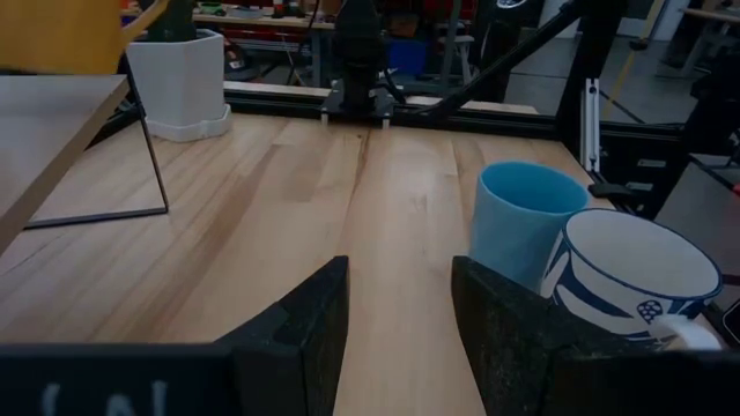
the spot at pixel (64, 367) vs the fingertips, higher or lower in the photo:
lower
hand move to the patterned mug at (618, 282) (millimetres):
right by 121, down by 48 and forward by 78
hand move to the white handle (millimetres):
right by 146, down by 66 and forward by 66
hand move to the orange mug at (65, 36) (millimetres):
left by 200, up by 79 and forward by 154
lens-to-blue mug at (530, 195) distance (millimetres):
347
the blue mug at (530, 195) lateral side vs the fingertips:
right
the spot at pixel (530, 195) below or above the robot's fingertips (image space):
above
